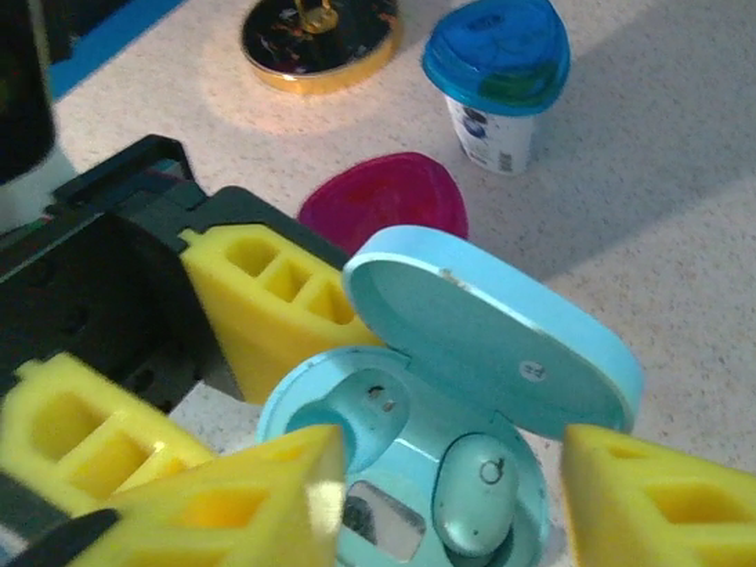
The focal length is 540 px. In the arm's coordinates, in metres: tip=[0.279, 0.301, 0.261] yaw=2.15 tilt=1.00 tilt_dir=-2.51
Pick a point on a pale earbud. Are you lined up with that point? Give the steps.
Pale earbud: pixel (477, 501)
Where the gripper would land if lowered straight down: (455, 461)
Offset right in the image ≈ 0.004 m
Offset up in the image ≈ -0.006 m
Image right, in the arm's axes = (cos(yaw), sin(yaw)) = (cos(2.15), sin(2.15)) = (-0.547, 0.837)
Image up, in the arm's axes = (-sin(yaw), cos(yaw)) = (-0.837, -0.547)
Move = offset right × image right + offset up × image up = 0.004 × (-0.547, 0.837) + (-0.006) × (-0.837, -0.547) = (0.003, 0.007) m
New position = tip + move = (0.279, 0.301) + (0.003, 0.007) = (0.282, 0.308) m
Distance to move = √(0.003² + 0.007²) = 0.008 m
Lined up (within 0.02 m)? 0.008 < 0.02, so yes
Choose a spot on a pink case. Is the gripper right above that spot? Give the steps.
Pink case: pixel (384, 197)
Where the gripper would land if lowered straight down: (455, 461)
Offset right in the image ≈ -0.046 m
Offset up in the image ≈ 0.162 m
Image right, in the arm's axes = (cos(yaw), sin(yaw)) = (cos(2.15), sin(2.15)) = (-0.547, 0.837)
Image up, in the arm's axes = (-sin(yaw), cos(yaw)) = (-0.837, -0.547)
Move = offset right × image right + offset up × image up = -0.046 × (-0.547, 0.837) + 0.162 × (-0.837, -0.547) = (-0.110, -0.127) m
New position = tip + move = (0.279, 0.301) + (-0.110, -0.127) = (0.169, 0.174) m
Distance to move = √((-0.110)² + (-0.127)²) = 0.168 m
Lined up (within 0.02 m)? 0.168 ≥ 0.02, so no
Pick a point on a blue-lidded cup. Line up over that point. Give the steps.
Blue-lidded cup: pixel (498, 75)
Where the gripper would land if lowered straight down: (455, 461)
Offset right in the image ≈ 0.021 m
Offset up in the image ≈ 0.256 m
Image right, in the arm's axes = (cos(yaw), sin(yaw)) = (cos(2.15), sin(2.15)) = (-0.547, 0.837)
Image up, in the arm's axes = (-sin(yaw), cos(yaw)) = (-0.837, -0.547)
Move = offset right × image right + offset up × image up = 0.021 × (-0.547, 0.837) + 0.256 × (-0.837, -0.547) = (-0.226, -0.122) m
New position = tip + move = (0.279, 0.301) + (-0.226, -0.122) = (0.053, 0.179) m
Distance to move = √((-0.226)² + (-0.122)²) = 0.257 m
Lined up already (within 0.02 m)? 0.257 ≥ 0.02, so no
